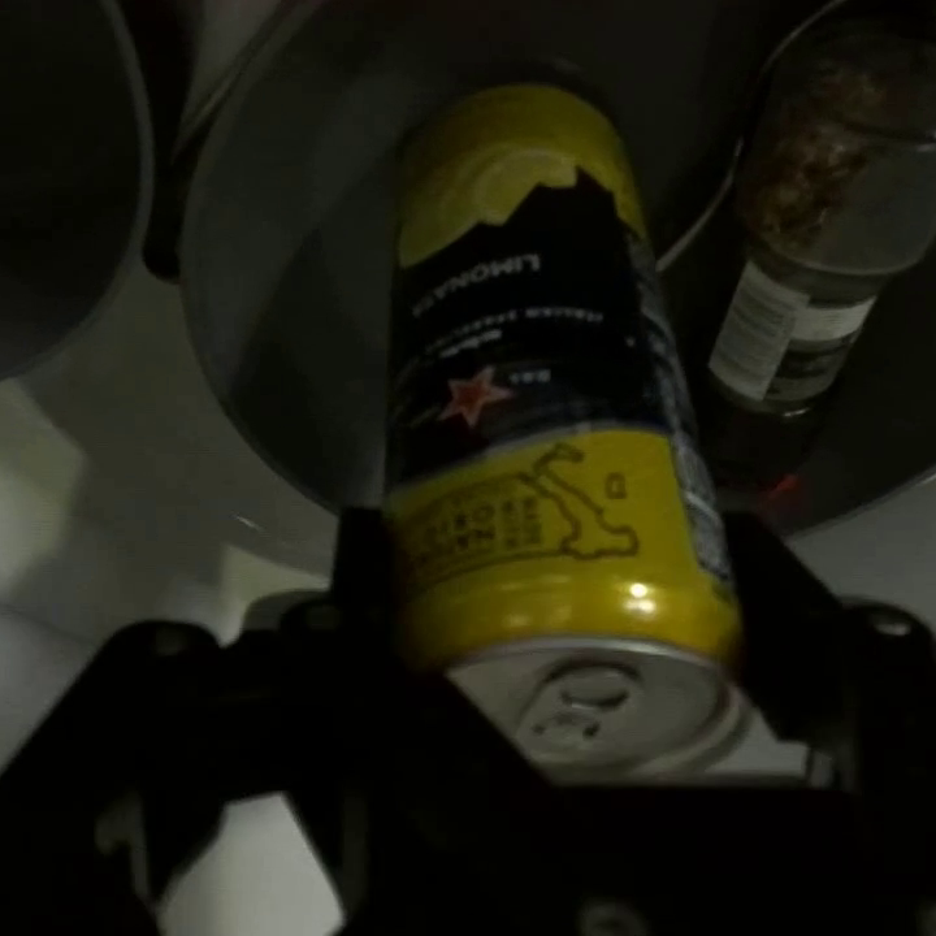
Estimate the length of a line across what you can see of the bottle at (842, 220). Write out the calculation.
Real size ≈ 4.1 cm
Endpoints: (735, 180), (926, 252)
Apparent size = sqrt((926 - 735)^2 + (252 - 180)^2) = 204 px
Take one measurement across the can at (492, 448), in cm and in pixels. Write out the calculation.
Real size ≈ 5.1 cm
Endpoints: (386, 469), (691, 411)
Apparent size = sqrt((691 - 386)^2 + (469 - 411)^2) = 310 px
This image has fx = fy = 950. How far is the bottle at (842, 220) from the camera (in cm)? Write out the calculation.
Depth = focal length * real size / apparent size = 950 * 4.1 / 204 = 19.1 cm
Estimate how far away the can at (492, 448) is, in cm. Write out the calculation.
Depth = focal length * real size / apparent size = 950 * 5.1 / 310 = 15.6 cm
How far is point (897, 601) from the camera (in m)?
0.399
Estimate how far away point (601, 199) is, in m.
0.179
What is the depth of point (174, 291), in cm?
30.2
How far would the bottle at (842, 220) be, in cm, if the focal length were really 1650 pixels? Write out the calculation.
Depth = focal length * real size / apparent size = 1650 * 4.1 / 204 = 33.2 cm
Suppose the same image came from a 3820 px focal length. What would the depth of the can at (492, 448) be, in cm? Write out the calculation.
Depth = focal length * real size / apparent size = 3820 * 5.1 / 310 = 62.8 cm
